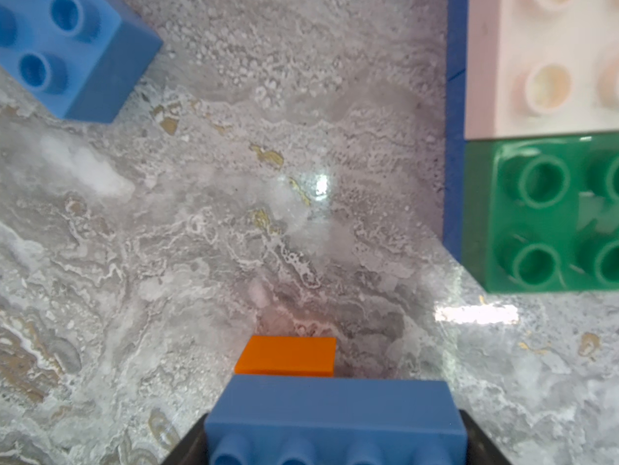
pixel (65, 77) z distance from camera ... 9.3 centimeters
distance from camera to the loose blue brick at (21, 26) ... 9.2 centimeters
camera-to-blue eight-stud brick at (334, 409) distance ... 8.3 centimeters
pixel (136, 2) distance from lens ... 10.5 centimeters
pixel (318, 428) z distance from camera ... 7.7 centimeters
